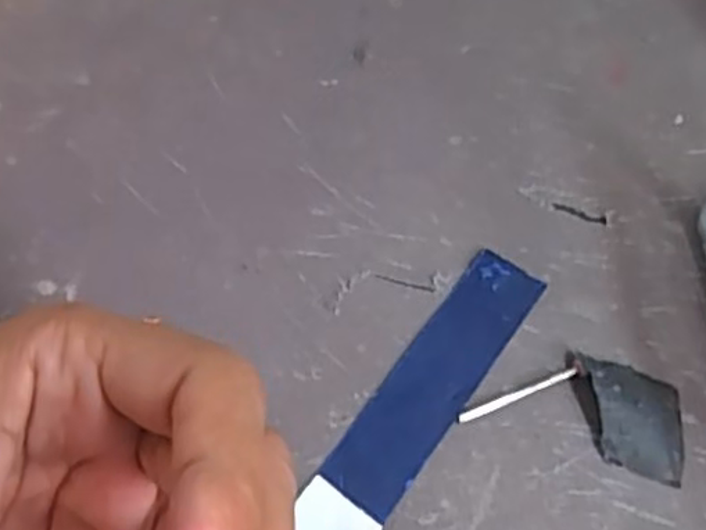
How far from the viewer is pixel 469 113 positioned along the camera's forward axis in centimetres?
27.9

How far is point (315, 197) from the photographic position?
258mm

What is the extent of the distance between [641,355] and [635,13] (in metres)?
0.131

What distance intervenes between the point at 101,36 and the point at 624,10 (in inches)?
7.33

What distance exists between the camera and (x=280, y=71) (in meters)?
0.278

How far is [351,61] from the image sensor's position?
0.927 feet

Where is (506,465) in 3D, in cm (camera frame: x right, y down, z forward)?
(3.9, 5.2, 23.2)

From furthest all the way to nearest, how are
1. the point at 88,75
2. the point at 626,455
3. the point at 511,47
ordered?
the point at 511,47, the point at 88,75, the point at 626,455

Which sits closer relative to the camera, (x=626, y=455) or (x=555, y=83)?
(x=626, y=455)

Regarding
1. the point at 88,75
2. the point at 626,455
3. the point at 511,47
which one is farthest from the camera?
the point at 511,47

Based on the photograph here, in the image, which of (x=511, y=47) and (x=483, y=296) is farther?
(x=511, y=47)

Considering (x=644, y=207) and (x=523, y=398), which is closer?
(x=523, y=398)

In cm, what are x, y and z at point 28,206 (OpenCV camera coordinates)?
(-9.8, -1.8, 24.3)

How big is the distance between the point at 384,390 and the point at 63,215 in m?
0.107

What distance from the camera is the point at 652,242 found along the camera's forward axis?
10.58 inches

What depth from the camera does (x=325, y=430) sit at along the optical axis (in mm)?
228

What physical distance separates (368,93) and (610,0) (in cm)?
10.1

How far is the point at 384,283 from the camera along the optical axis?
0.249m

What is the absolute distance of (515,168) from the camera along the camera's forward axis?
10.77 inches

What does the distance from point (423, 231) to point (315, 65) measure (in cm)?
6.9

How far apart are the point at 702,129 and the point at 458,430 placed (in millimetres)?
136

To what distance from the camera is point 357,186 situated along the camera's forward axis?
0.262 metres

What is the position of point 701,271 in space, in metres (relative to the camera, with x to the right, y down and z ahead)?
(0.102, 0.001, 0.267)
